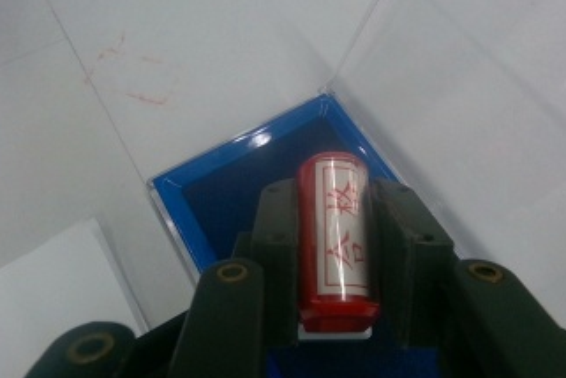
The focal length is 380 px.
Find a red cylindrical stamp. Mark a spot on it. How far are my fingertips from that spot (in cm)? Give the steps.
Where the fingertips would meet: at (331, 212), depth ≈ 11.2 cm
Red cylindrical stamp: at (339, 308), depth ≈ 8.3 cm
Forward = object depth - fingertip depth = 8.3 - 11.2 = -2.9 cm
Right of the fingertips ≈ 0.0 cm
Down from the fingertips ≈ 1.9 cm
Distance = sqrt(forward^2 + right^2 + down^2) = sqrt((-2.9)^2 + 0.0^2 + 1.9^2) = 3.5 cm
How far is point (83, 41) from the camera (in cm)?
19.6
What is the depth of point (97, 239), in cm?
15.1
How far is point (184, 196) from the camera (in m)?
0.146
